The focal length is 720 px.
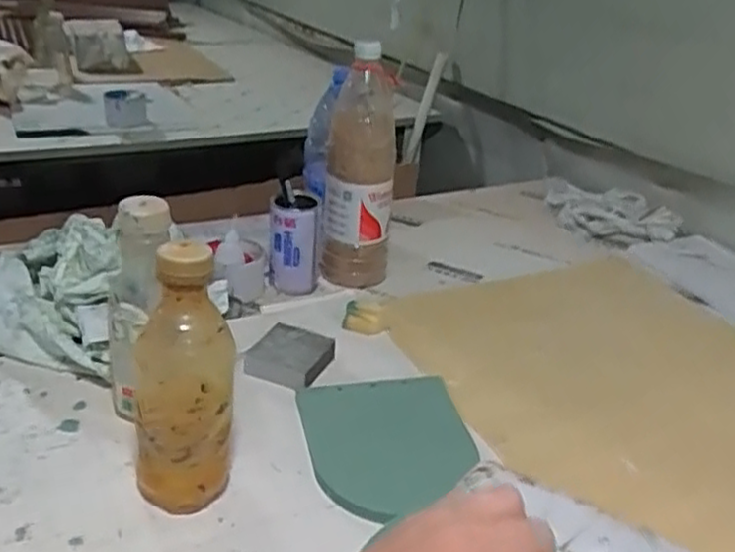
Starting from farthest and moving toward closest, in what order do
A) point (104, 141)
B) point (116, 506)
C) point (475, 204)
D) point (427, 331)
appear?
point (104, 141)
point (475, 204)
point (427, 331)
point (116, 506)

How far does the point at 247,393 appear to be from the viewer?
2.384 feet

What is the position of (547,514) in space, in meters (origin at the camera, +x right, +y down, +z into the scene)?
(0.115, 0.152, 0.457)

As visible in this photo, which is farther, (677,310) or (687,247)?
(687,247)

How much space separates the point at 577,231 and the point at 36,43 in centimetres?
156.6

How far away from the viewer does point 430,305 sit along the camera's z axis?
0.903 metres

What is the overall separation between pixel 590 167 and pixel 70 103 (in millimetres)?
1169

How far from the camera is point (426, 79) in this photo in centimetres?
182.2

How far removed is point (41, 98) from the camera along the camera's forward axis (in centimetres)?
159.8

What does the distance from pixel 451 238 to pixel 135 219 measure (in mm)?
670

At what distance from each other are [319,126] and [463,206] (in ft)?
1.107

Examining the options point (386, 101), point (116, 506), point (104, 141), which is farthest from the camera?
point (104, 141)

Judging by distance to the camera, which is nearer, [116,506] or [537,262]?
[116,506]

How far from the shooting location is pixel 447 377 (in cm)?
76.1

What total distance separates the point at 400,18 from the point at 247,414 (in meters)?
1.519

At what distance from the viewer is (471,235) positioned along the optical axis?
1.172m

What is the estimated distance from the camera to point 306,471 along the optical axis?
0.627 m

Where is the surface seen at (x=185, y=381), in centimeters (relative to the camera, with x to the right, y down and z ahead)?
(-13.3, 7.7, 52.4)

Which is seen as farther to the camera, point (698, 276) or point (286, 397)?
point (698, 276)

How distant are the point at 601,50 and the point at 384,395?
92.0 centimetres

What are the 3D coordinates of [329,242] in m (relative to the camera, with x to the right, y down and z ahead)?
(-0.050, -0.043, 0.943)

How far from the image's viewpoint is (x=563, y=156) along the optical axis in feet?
4.941

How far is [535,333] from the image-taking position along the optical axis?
84.7 centimetres
